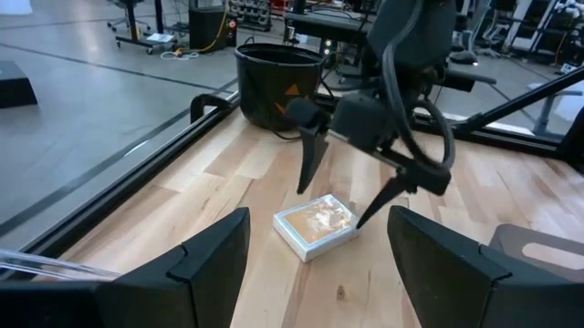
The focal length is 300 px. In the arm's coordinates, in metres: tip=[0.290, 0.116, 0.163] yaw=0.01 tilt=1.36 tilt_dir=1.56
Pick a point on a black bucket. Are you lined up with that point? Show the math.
Black bucket: pixel (273, 82)
Where the gripper would land if it went straight down: below the picture
Error right in the picture ~ -0.040 m
Error up in the picture ~ 0.426 m
Picture right, in the arm's axes = (cos(yaw), sin(yaw)) = (cos(0.01), sin(0.01)) = (1.000, 0.010)
Picture up, in the arm's axes = (-sin(yaw), cos(yaw)) = (-0.010, 1.000)
Move = error right * picture right + error up * picture up = -0.040 * (1.000, 0.010) + 0.426 * (-0.010, 1.000) = (-0.044, 0.426) m
Goal = tip + move = (0.290, 0.116) + (-0.044, 0.426) = (0.246, 0.542) m
Length of the move = sqrt((-0.044)**2 + 0.426**2) = 0.428 m
Lined up (within 0.02 m)? 0.428 >= 0.02, so no
